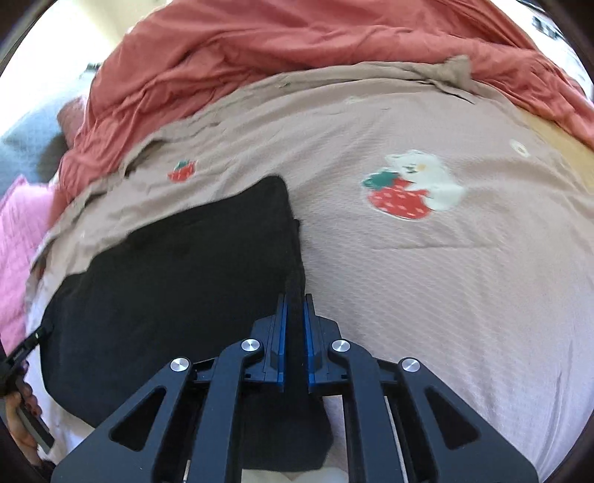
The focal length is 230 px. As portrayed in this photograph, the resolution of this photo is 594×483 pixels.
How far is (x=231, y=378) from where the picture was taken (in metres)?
0.060

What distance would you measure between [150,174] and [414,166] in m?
0.399

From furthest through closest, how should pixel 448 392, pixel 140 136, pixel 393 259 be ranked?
1. pixel 140 136
2. pixel 393 259
3. pixel 448 392

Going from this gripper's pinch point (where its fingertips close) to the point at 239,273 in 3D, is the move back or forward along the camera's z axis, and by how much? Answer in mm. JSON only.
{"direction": "forward", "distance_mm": 35}

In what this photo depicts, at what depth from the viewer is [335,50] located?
11.75 inches

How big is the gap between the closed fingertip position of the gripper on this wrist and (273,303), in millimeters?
21

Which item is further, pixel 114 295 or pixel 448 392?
pixel 114 295

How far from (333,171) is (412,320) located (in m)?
0.156

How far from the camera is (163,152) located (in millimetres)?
361

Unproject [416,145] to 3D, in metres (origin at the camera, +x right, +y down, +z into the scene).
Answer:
(0.134, -0.109, 0.208)

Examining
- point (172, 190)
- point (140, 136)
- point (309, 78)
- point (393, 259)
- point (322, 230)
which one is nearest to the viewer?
point (393, 259)

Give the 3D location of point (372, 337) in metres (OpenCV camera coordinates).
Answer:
(0.050, 0.059, 0.130)

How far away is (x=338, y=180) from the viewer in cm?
21.1

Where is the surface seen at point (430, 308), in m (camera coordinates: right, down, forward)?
(0.091, 0.043, 0.128)

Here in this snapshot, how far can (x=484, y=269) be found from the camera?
0.126m

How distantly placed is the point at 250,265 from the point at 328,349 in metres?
0.102

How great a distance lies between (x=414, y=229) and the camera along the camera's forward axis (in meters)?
0.160

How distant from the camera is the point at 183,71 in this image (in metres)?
0.329

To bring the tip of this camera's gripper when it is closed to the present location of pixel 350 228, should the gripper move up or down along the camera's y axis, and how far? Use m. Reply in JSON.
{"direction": "up", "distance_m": 0.049}

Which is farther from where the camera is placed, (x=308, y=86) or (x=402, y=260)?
(x=308, y=86)

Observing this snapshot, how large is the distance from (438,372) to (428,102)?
1.191ft

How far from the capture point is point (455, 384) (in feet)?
0.312

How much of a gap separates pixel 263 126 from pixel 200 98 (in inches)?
9.44

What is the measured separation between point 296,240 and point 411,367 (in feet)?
0.415

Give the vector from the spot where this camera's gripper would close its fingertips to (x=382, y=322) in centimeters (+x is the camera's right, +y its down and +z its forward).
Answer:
(5.6, 1.4, 0.4)

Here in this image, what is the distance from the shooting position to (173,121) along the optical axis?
0.387 m
